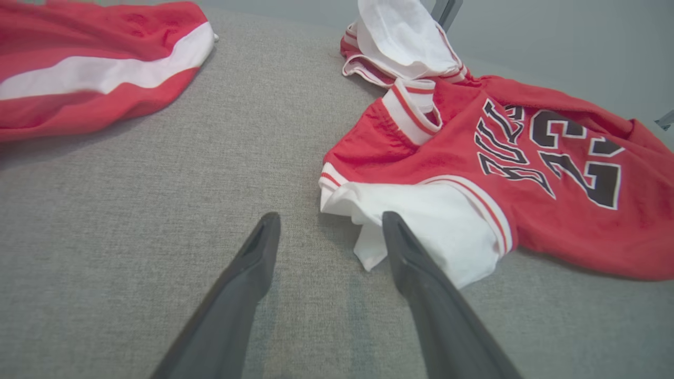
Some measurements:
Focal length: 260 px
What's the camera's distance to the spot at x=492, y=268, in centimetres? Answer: 14.4 centimetres or so.
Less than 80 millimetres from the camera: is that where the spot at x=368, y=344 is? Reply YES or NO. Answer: NO
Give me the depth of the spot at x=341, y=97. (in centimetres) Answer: Depth: 23.4 centimetres.
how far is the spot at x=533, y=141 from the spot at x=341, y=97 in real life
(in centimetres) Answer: The distance is about 19.1 centimetres.
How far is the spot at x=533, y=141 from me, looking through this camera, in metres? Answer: 0.248 metres.
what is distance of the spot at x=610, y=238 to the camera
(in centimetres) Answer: 19.9 centimetres, roughly.
